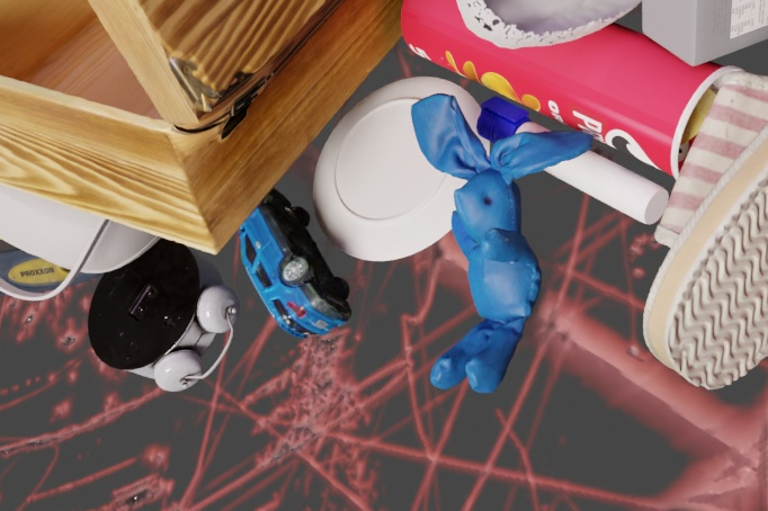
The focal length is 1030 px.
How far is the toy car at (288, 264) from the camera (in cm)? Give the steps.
Edges: (258, 205), (329, 332)
Physical span ≈ 9.4 cm
Span in the image = sqrt((329 - 258)^2 + (332 - 205)^2) = 145 px
Distance = focal length * physical span / span in the image = 1030 * 9.4 / 145 = 66.8 cm
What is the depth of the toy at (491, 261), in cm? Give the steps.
Edges: (515, 135), (444, 390)
Physical span ≈ 15.1 cm
Span in the image = sqrt((515 - 444)^2 + (390 - 135)^2) = 265 px
Distance = focal length * physical span / span in the image = 1030 * 15.1 / 265 = 58.7 cm
